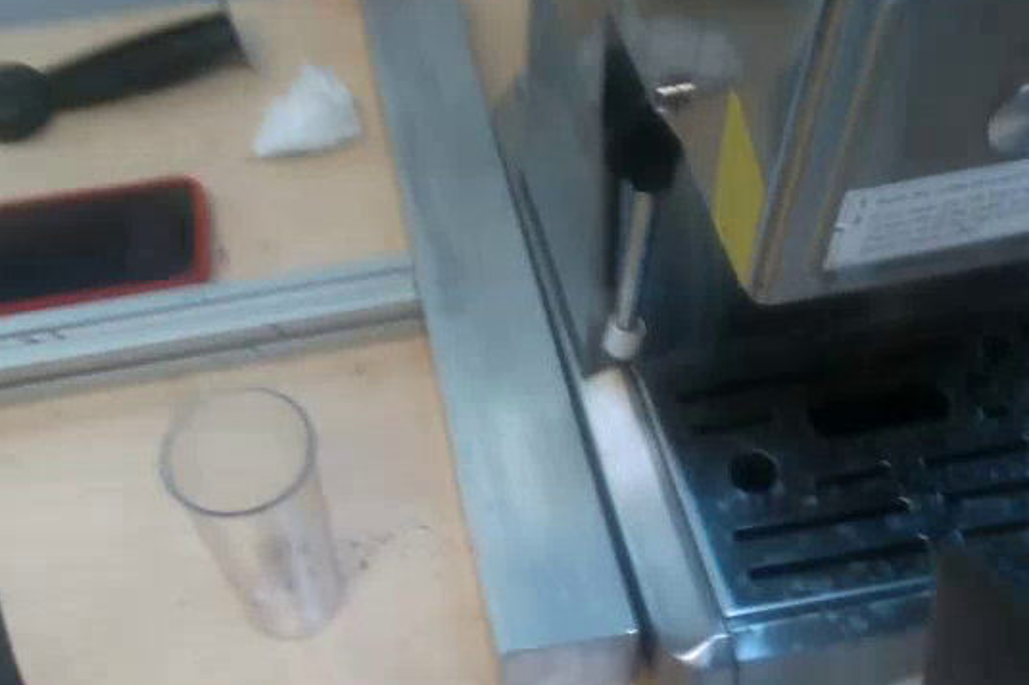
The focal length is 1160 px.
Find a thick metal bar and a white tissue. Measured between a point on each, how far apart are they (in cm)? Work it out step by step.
Thick metal bar: at (561, 614), depth ≈ 41.5 cm
White tissue: at (313, 119), depth ≈ 61.4 cm
Gap in the image plane ≈ 24.5 cm
Depth gap = 61.4 − 41.5 = 19.9 cm
Distance = √(gap in the image plane² + depth gap²) = √(24.5² + 19.9²) = 31.6 cm
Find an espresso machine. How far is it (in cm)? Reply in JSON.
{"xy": [766, 131], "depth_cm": 24.4}
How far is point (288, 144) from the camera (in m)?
0.616
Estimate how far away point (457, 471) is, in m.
0.452
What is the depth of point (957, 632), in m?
0.112
